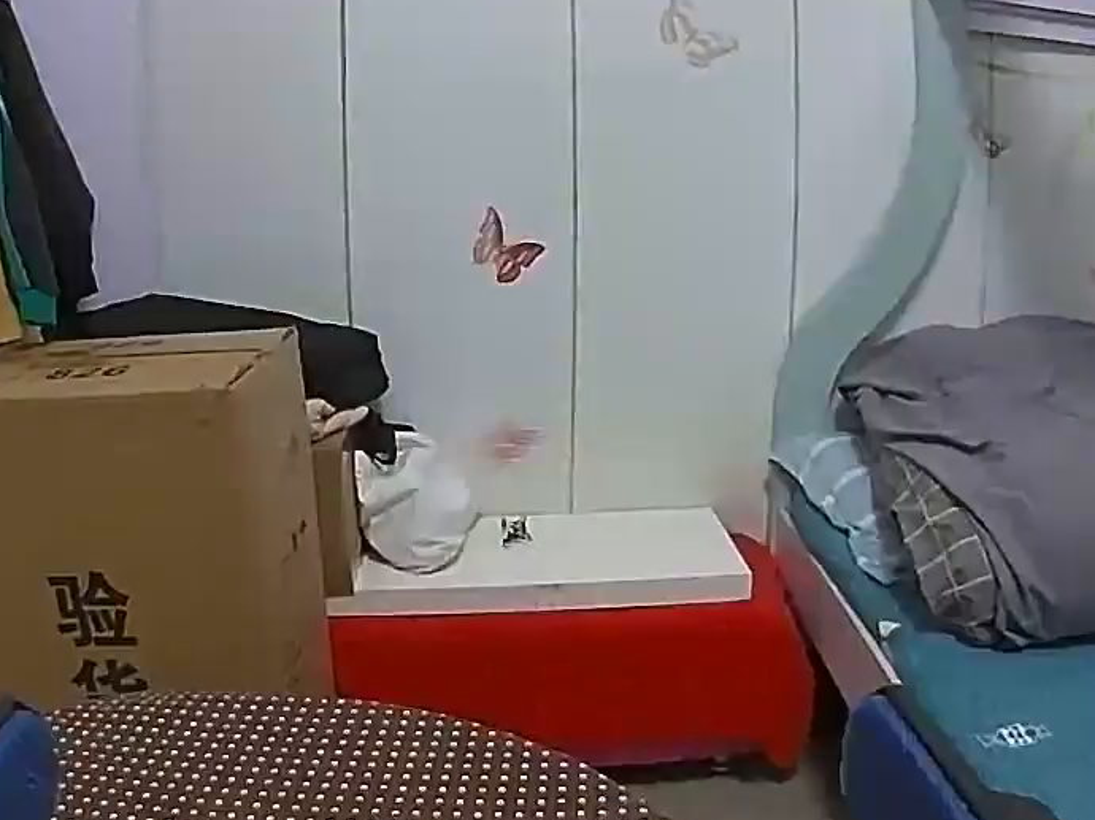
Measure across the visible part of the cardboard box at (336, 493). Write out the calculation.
Real size ≈ 25.8 cm
Opposite edges: (332, 437), (344, 595)
Size in pixels = √((344 − 332)² + (595 − 437)²) = 158 px
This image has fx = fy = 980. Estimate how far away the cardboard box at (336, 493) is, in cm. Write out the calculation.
Distance = focal length × real size ÷ size in pixels = 980 × 25.8 ÷ 158 = 160.0 cm
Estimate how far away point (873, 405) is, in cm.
151.7
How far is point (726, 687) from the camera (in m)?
1.50
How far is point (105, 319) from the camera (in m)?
1.52
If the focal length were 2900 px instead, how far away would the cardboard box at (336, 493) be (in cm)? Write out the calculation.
Distance = focal length × real size ÷ size in pixels = 2900 × 25.8 ÷ 158 = 473.5 cm
